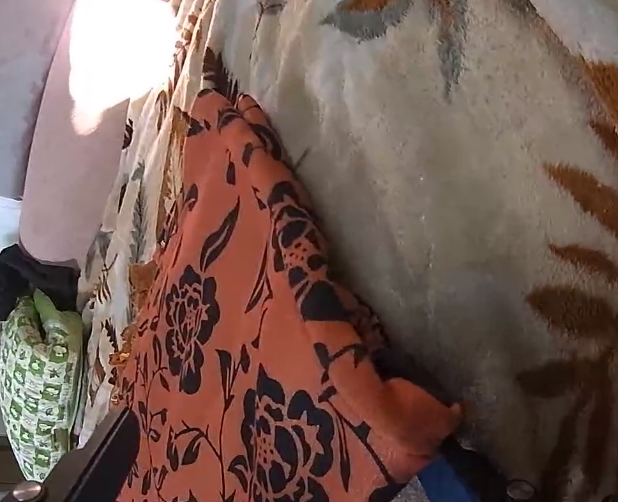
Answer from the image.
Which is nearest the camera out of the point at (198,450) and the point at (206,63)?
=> The point at (198,450) is closer.
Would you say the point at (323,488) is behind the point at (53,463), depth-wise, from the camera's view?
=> no
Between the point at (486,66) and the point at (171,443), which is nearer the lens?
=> Should be the point at (486,66).
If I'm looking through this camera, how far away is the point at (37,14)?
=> Roughly 486 mm.
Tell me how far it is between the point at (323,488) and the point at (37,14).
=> Estimated: 802 mm.
